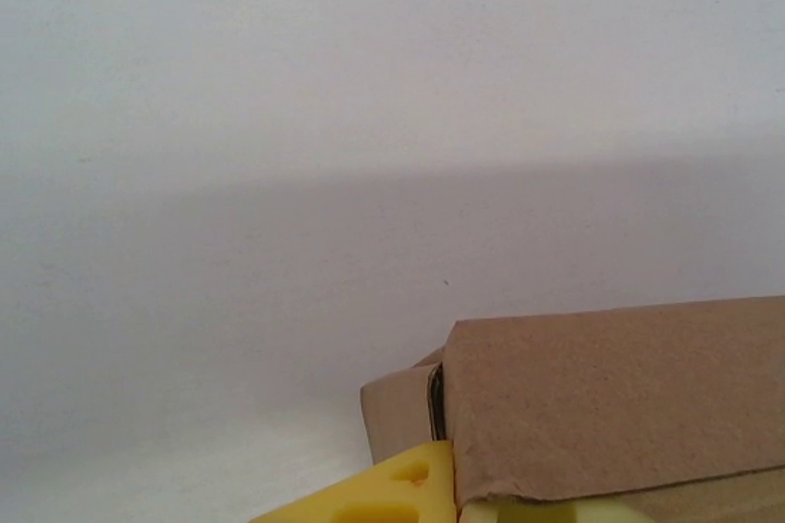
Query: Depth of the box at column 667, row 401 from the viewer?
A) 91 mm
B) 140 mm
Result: A)
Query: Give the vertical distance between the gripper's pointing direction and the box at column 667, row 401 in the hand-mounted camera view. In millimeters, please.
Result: 12 mm up
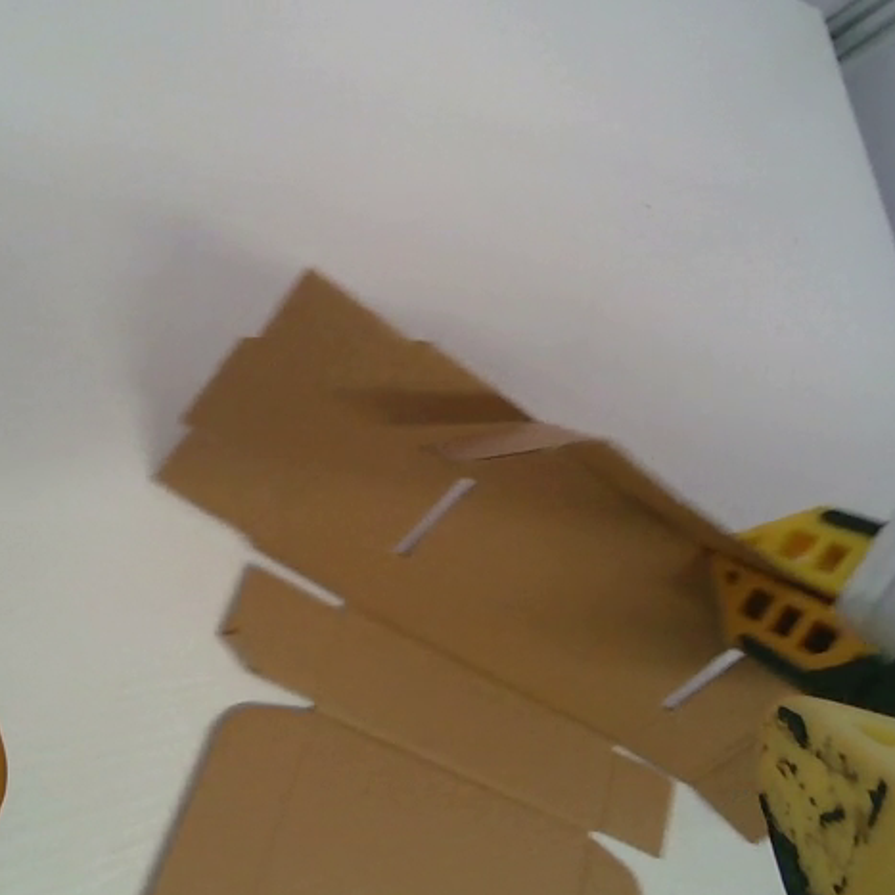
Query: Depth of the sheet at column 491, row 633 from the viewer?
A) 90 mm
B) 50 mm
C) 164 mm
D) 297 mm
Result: D)
